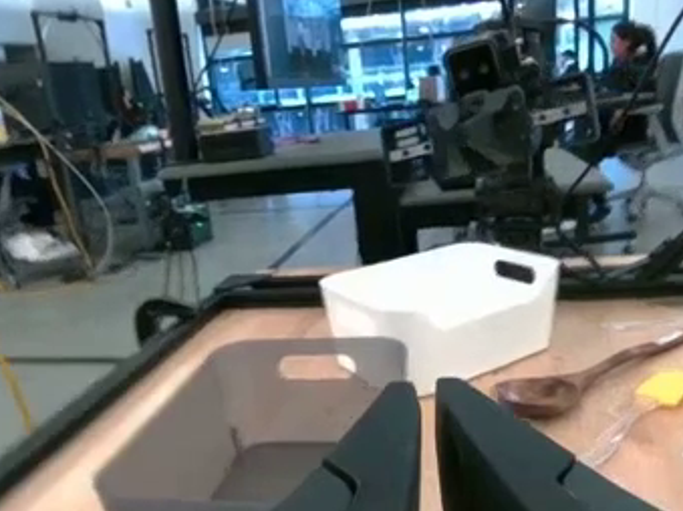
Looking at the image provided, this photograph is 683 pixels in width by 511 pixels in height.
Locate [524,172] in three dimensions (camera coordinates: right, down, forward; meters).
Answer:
(0.188, -0.085, 0.668)

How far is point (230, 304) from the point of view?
81.5cm

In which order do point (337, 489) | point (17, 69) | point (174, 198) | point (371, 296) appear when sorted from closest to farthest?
point (337, 489)
point (371, 296)
point (174, 198)
point (17, 69)

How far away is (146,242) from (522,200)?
4.390 metres

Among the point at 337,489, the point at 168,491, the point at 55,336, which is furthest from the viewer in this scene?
the point at 55,336

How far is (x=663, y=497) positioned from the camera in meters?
0.373

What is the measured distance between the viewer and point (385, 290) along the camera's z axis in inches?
26.17

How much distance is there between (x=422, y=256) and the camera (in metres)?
0.686

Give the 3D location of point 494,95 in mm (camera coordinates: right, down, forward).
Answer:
(123, -127, 525)

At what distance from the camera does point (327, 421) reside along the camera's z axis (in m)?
0.472

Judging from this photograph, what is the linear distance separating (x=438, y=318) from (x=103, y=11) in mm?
5490

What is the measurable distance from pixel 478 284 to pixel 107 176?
4424 mm

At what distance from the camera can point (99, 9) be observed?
5305 mm

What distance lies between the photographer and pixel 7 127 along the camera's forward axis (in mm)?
4427

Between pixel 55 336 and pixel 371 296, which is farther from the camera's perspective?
pixel 55 336

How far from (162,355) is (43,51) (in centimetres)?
466.5

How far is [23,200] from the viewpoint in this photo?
4560 millimetres

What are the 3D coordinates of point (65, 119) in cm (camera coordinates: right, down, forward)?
(-187.8, -92.2, 453.3)

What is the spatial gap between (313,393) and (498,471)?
1.339 ft

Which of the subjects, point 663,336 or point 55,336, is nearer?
point 663,336

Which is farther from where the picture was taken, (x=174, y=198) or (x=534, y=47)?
(x=174, y=198)

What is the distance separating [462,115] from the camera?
54.3 cm

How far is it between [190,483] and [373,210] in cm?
77.1
